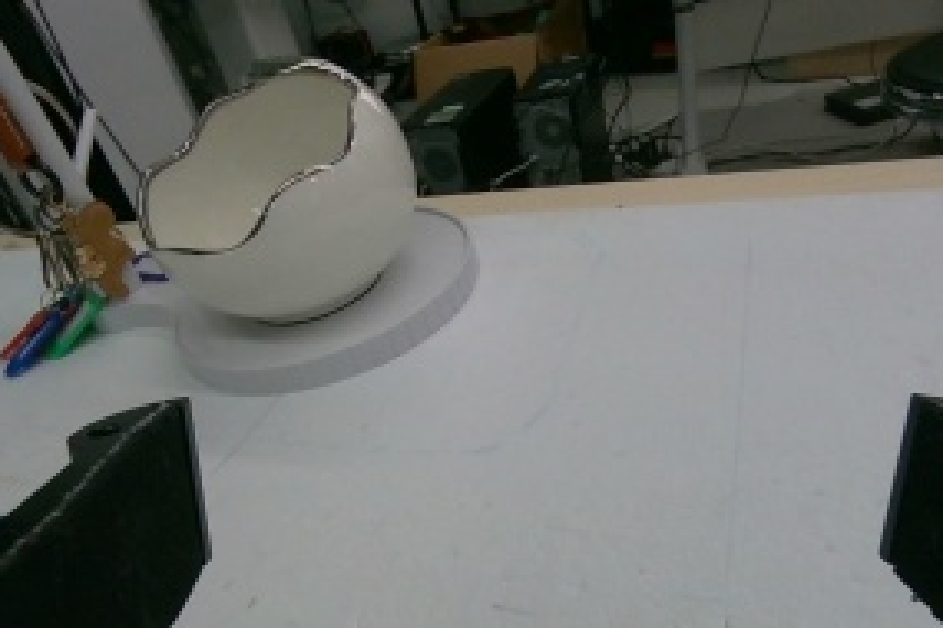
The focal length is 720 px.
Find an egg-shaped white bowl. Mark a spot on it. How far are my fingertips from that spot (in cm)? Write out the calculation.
Where the fingertips would meet: at (523, 437), depth ≈ 11.2 cm
Egg-shaped white bowl: at (279, 199), depth ≈ 29.3 cm
Forward = object depth - fingertip depth = 29.3 - 11.2 = 18.1 cm
Right of the fingertips ≈ -8.5 cm
Down from the fingertips ≈ -8.6 cm
Straight-line distance = √(forward² + right² + down²) = √(18.1² + (-8.5)² + (-8.6)²) = 21.8 cm
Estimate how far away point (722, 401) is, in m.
0.263
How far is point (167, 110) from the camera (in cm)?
218.7
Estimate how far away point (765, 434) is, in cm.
24.5
